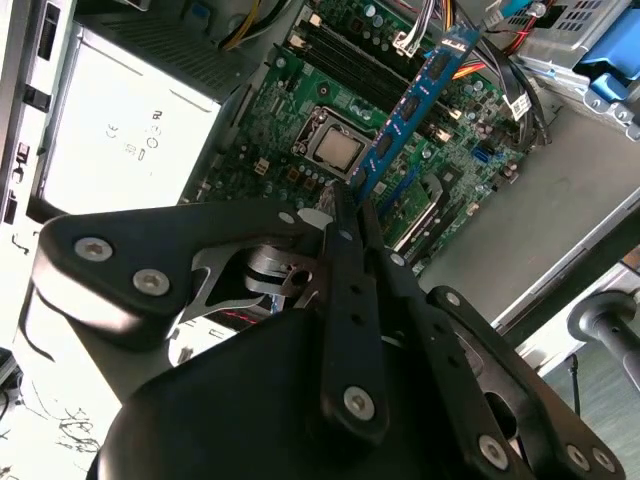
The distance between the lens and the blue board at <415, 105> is 15.3 centimeters.
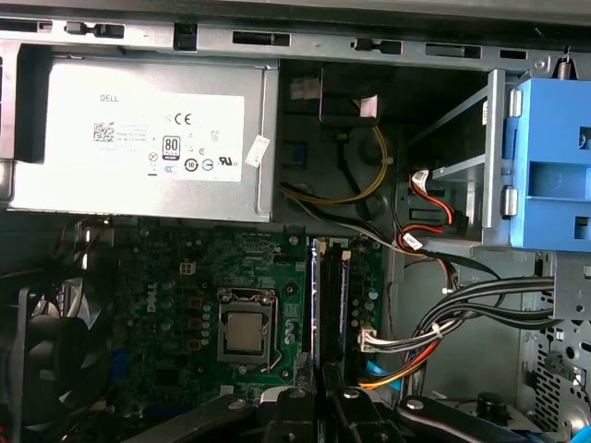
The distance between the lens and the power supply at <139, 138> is 18.1 centimeters.
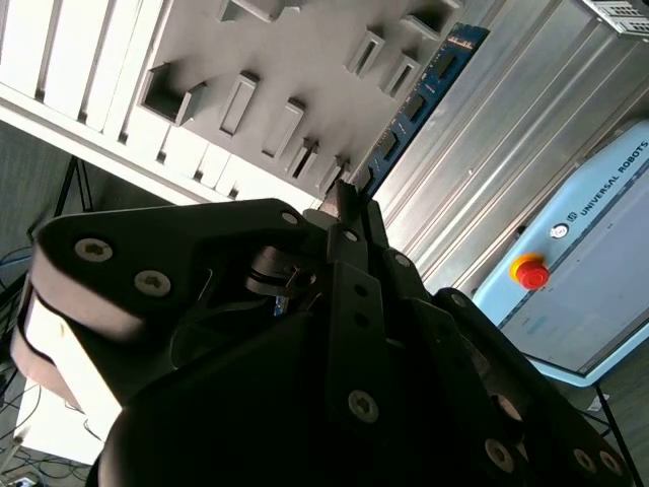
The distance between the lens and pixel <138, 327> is 7.0 centimeters.
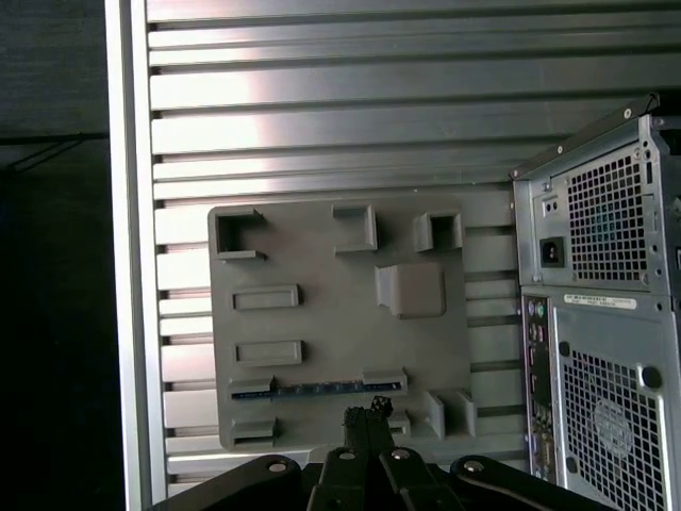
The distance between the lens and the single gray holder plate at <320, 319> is 36.1 centimeters.
